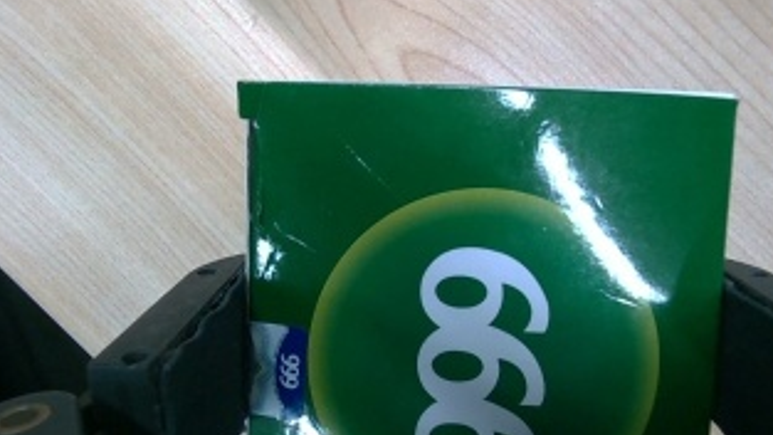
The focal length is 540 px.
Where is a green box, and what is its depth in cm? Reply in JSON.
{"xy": [487, 223], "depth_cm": 8.0}
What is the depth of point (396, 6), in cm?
15.4
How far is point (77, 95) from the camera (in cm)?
16.0
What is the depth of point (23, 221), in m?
0.163
